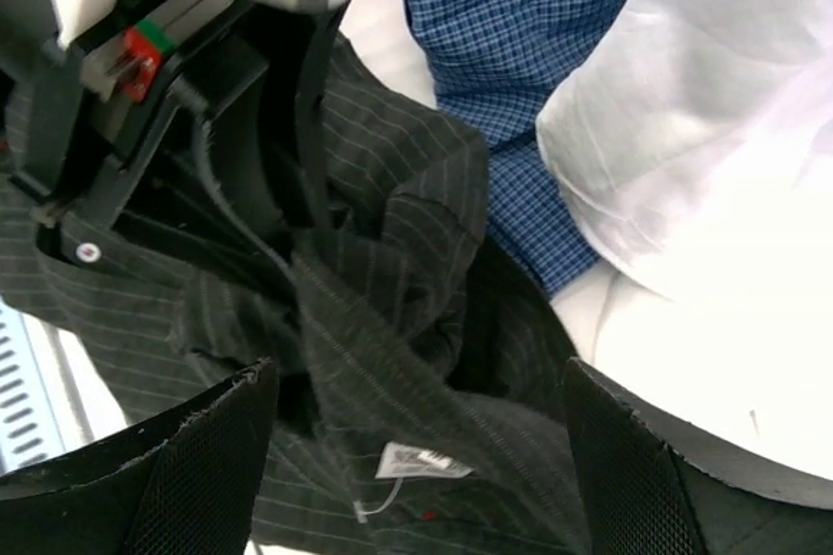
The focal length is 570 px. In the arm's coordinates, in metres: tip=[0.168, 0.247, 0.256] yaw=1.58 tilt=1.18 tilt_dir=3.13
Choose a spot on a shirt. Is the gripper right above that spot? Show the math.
Shirt: pixel (390, 335)
Going straight down, the gripper lands at: (414, 386)
Gap right in the image ≈ -0.008 m
Gap up in the image ≈ 0.015 m
Image right, in the arm's axes = (cos(yaw), sin(yaw)) = (cos(1.58), sin(1.58)) = (-0.009, 1.000)
Image up, in the arm's axes = (-sin(yaw), cos(yaw)) = (-1.000, -0.009)
Move = gap right × image right + gap up × image up = -0.008 × (-0.009, 1.000) + 0.015 × (-1.000, -0.009) = (-0.015, -0.008) m
New position = tip + move = (0.168, 0.247) + (-0.015, -0.008) = (0.153, 0.239) m
Distance to move = √((-0.015)² + (-0.008)²) = 0.017 m
Lined up (within 0.02 m)? 0.017 < 0.02, so yes
